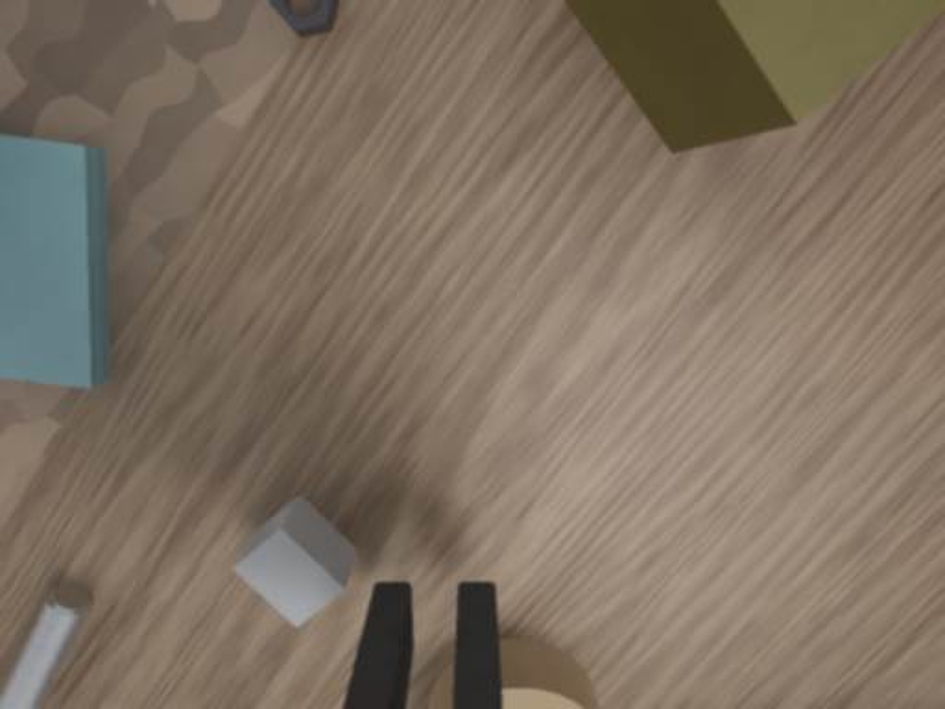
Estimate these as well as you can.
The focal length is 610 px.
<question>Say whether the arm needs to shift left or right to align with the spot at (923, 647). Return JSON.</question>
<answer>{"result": "right"}</answer>
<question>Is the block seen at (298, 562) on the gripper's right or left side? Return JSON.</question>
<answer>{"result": "left"}</answer>
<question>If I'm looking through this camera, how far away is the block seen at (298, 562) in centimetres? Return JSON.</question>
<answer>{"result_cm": 15.3}</answer>
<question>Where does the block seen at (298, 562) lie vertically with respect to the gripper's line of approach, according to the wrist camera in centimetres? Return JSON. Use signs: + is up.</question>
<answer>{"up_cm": 1.1}</answer>
